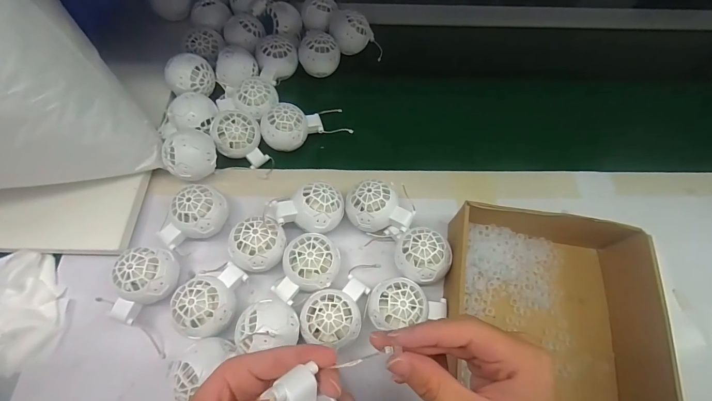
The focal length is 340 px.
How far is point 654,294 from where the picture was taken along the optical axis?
0.343 m

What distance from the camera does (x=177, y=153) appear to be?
1.317 feet

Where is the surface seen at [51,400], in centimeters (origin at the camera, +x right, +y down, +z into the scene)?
(-31.0, 20.4, 34.8)

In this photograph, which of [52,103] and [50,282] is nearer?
[52,103]

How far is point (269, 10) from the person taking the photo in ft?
1.719

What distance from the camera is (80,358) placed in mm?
366

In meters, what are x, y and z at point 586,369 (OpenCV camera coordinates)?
(0.251, 0.184, 0.372)

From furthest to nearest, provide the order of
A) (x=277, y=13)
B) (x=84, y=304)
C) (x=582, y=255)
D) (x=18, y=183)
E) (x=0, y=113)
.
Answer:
(x=277, y=13), (x=582, y=255), (x=84, y=304), (x=18, y=183), (x=0, y=113)

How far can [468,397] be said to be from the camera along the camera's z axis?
196 millimetres

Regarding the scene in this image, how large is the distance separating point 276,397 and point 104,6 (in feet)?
2.020

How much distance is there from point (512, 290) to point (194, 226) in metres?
0.375

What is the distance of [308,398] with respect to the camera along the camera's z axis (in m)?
0.196

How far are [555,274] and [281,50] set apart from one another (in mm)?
474

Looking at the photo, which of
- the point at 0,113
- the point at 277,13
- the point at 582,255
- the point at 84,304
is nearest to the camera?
the point at 0,113

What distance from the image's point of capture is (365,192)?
1.282ft

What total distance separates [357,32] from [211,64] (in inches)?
8.80

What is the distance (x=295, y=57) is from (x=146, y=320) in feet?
1.316

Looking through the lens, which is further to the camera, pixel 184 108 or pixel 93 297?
pixel 184 108

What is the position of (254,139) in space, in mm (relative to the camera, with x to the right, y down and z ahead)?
(-134, -81, 453)

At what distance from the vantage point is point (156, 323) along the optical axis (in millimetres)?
376

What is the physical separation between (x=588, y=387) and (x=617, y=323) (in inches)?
3.10

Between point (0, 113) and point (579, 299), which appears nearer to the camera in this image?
point (0, 113)

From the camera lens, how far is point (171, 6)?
51.3 centimetres
